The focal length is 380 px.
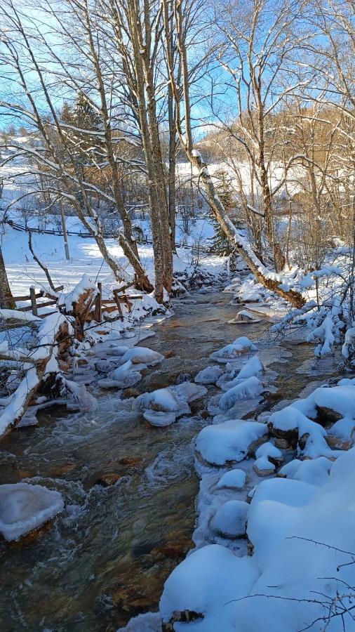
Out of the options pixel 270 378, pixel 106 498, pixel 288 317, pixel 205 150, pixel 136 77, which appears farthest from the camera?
pixel 205 150

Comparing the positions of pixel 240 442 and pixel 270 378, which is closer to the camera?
pixel 240 442

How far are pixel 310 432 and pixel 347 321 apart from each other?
2.73 meters

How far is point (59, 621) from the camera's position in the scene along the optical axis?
2557 millimetres

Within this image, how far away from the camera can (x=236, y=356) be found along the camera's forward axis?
741 centimetres

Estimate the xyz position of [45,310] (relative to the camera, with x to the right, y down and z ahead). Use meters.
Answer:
(-3.21, -0.15, 9.20)

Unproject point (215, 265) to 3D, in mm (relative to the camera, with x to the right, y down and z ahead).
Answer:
(2281, -3049, 22922)

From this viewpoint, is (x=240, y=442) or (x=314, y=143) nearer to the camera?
(x=240, y=442)

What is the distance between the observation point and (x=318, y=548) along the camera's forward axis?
195 centimetres

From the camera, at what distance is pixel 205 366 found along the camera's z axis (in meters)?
7.08

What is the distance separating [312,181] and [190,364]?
9070 mm

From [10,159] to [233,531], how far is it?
38.3 feet

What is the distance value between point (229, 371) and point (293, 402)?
212 centimetres

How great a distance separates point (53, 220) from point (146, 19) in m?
29.8

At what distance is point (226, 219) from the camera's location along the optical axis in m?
9.09

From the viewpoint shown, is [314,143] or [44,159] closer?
[44,159]

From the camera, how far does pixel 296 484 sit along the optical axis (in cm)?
279

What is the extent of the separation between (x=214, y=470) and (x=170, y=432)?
1.16m

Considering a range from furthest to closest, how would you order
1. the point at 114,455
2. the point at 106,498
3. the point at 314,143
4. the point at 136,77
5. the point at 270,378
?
1. the point at 314,143
2. the point at 136,77
3. the point at 270,378
4. the point at 114,455
5. the point at 106,498

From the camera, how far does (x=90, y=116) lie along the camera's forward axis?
17.9 metres

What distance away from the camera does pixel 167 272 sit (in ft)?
47.3

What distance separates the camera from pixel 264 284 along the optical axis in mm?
9633

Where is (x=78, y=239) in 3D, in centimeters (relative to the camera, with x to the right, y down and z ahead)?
(-868, -671, 3322)
